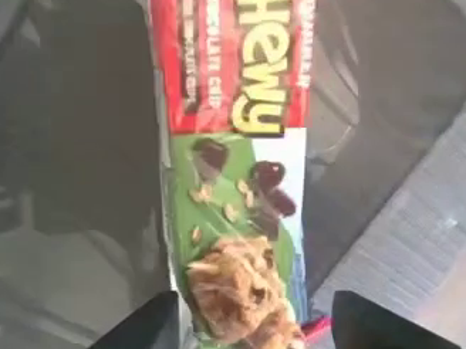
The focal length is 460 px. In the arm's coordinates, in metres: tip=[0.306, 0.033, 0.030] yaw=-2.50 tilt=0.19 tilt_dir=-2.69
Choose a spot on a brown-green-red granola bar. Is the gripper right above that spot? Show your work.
Brown-green-red granola bar: pixel (232, 193)
Spot straight below the gripper: (253, 311)
Error right in the picture ≈ -0.007 m
Error up in the picture ≈ 0.032 m
Picture right, in the arm's axes = (cos(yaw), sin(yaw)) = (cos(-2.50), sin(-2.50)) = (-0.801, -0.598)
Picture up, in the arm's axes = (-sin(yaw), cos(yaw)) = (0.598, -0.801)
Move = error right × picture right + error up × picture up = -0.007 × (-0.801, -0.598) + 0.032 × (0.598, -0.801) = (0.025, -0.021) m
Goal = tip + move = (0.306, 0.033) + (0.025, -0.021) = (0.331, 0.012) m
Distance to move = √(0.025² + (-0.021)²) = 0.033 m
Lined up (within 0.02 m)? 0.033 ≥ 0.02, so no
